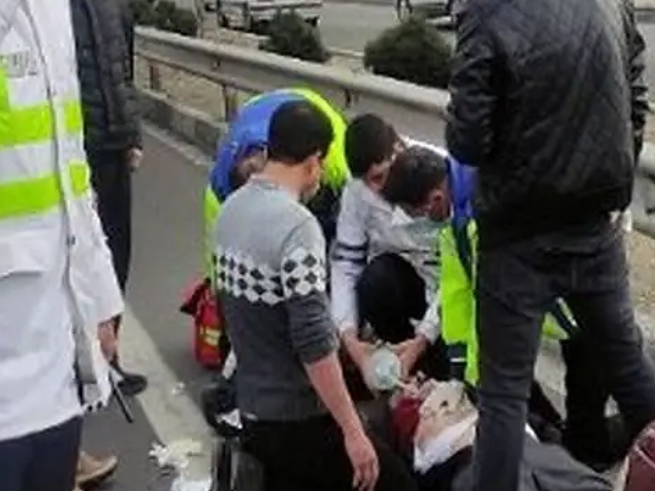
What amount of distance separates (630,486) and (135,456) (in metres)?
2.96

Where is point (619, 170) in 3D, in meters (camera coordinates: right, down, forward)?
(0.74, -0.19, 3.59)

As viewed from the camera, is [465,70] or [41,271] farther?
[465,70]

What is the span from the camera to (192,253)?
26.8 ft

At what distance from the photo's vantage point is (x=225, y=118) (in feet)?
41.2

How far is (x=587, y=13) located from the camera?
136 inches

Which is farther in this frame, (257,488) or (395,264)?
(395,264)

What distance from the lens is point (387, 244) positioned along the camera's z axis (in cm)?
506

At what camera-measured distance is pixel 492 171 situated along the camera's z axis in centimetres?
356

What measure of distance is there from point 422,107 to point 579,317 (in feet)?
11.7

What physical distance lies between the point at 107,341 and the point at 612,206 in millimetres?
1393

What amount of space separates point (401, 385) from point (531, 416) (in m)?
0.42

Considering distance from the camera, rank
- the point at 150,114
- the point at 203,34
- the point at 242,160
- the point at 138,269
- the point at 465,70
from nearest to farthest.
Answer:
the point at 465,70
the point at 242,160
the point at 138,269
the point at 150,114
the point at 203,34

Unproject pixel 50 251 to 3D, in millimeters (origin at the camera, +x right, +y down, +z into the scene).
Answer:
(-478, 8, 2516)

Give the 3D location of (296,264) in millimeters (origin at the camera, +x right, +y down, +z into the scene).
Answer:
(-83, 52, 3959)

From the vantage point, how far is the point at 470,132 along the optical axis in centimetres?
346

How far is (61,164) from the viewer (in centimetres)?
256

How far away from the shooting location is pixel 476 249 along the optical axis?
3.74 metres

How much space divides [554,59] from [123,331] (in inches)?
141

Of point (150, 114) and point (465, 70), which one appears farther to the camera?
point (150, 114)

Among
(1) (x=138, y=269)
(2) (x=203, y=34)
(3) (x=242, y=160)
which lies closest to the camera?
(3) (x=242, y=160)

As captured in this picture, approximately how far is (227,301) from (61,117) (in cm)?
166

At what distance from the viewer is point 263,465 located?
4.10m
